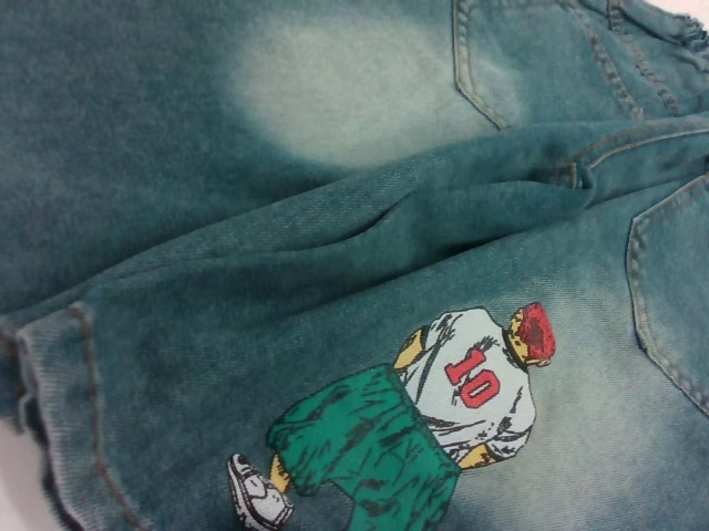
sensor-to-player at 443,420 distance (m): 0.25
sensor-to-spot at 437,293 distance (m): 0.25
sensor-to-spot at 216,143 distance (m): 0.25
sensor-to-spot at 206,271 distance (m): 0.20
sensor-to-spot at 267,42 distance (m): 0.29
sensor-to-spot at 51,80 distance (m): 0.23
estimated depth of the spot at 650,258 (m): 0.34
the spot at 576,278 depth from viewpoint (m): 0.30
